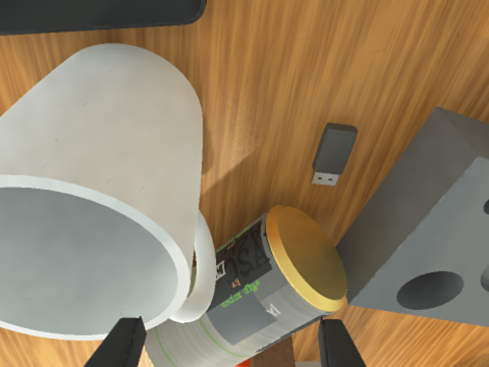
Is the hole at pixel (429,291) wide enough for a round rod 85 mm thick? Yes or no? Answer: No.
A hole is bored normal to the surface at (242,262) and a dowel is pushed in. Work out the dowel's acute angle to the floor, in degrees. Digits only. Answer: 17
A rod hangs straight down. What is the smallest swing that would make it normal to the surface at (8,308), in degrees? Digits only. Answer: 90
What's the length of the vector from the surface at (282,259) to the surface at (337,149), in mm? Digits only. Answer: 64
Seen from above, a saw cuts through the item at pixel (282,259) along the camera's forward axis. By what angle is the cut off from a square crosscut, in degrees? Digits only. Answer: 47
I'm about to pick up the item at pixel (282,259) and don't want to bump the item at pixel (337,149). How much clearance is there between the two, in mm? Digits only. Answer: 19
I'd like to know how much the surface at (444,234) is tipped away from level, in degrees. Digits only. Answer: 0
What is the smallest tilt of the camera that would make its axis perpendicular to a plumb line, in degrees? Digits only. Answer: 50
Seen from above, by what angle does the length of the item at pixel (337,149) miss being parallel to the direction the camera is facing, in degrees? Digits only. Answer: 9
